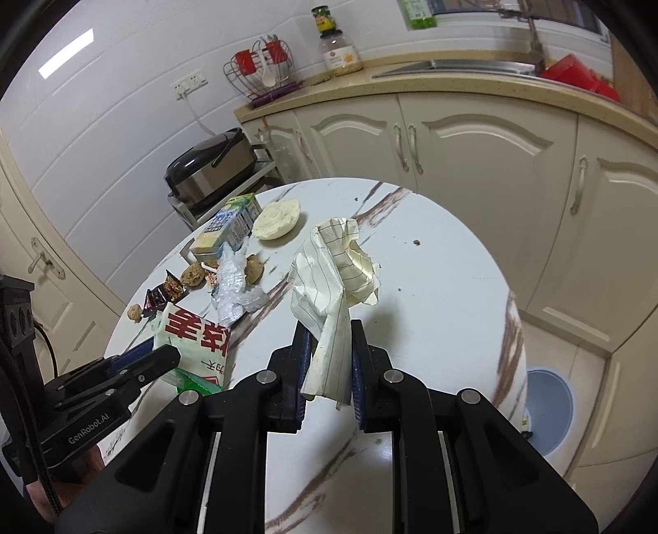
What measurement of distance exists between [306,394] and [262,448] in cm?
2.4

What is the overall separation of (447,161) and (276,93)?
0.837 metres

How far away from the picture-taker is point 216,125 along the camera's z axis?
97.7 cm

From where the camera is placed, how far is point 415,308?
185 mm

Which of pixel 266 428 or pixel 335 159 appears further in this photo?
pixel 335 159

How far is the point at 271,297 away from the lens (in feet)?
0.809

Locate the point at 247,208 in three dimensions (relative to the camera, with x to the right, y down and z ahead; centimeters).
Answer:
(-11.0, -8.3, 33.9)

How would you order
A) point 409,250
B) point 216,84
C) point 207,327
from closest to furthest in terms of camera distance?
point 207,327, point 409,250, point 216,84

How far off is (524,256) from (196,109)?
1.366m

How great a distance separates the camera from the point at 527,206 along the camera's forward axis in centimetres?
44.6

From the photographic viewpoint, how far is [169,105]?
31.05 inches

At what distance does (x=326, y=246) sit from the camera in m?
0.124

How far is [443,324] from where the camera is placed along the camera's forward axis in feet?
0.546

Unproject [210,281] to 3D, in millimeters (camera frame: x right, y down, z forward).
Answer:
(-147, 18, 298)

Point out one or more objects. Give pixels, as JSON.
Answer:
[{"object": "crumpled lined paper", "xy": [337, 279]}, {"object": "blue-lidded bin", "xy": [547, 402]}]

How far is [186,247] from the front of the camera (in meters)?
0.311

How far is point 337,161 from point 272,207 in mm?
612

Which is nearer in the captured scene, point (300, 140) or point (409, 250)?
point (409, 250)
